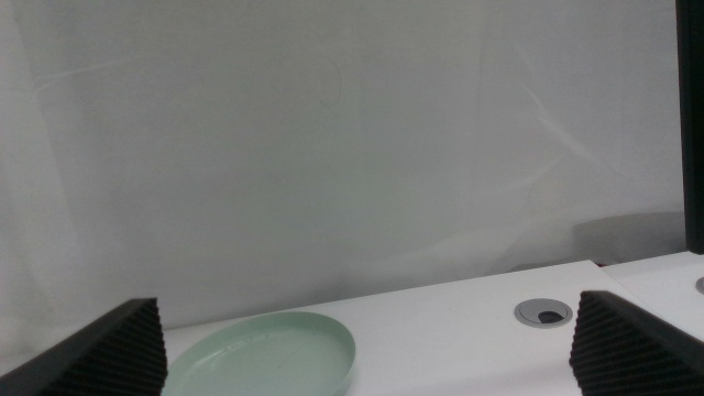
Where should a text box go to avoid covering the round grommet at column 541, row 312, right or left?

Left.

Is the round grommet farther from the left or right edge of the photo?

Left.

